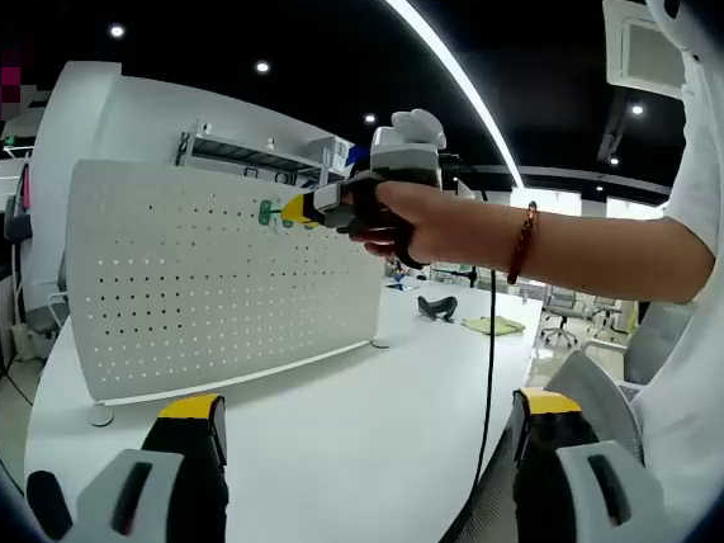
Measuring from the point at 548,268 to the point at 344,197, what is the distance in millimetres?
190

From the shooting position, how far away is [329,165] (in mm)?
2883

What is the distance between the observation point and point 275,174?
3.02 m

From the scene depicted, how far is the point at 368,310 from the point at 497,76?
9.662ft

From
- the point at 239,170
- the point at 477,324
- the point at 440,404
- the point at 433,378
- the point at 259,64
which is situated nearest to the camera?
the point at 440,404

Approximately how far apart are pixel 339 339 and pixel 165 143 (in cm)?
267.8

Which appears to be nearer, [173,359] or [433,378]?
[173,359]

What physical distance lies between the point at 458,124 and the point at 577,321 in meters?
4.12

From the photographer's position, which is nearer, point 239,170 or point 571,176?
point 239,170

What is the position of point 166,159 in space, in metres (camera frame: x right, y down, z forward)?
(-1.926, -1.101, 1.951)

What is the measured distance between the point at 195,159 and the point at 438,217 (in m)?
2.85

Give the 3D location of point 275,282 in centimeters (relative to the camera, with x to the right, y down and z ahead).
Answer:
(-16.2, 2.0, 48.6)

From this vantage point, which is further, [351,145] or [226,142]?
[351,145]

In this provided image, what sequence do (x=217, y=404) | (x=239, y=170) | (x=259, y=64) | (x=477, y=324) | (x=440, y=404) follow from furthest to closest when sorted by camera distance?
(x=239, y=170)
(x=259, y=64)
(x=477, y=324)
(x=440, y=404)
(x=217, y=404)

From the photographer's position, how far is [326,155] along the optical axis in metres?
2.81

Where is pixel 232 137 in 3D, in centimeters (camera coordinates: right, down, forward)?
(-144.8, -149.0, 247.5)

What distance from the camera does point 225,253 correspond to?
1.311 feet

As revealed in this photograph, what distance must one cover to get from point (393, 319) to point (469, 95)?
233.6 cm

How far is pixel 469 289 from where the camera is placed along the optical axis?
1910 mm

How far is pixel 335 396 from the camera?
0.45 metres

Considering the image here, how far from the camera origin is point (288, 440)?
31.4 centimetres

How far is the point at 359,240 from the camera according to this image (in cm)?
29.5

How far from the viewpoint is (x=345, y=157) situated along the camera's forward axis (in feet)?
10.42
